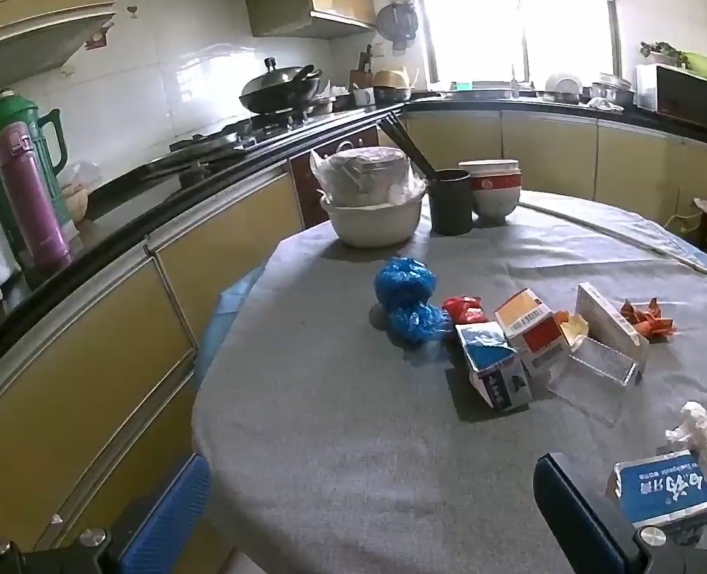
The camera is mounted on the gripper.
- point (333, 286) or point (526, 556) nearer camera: Point (526, 556).
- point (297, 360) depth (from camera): 423 millimeters.
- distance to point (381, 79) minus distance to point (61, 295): 1434 millimeters.
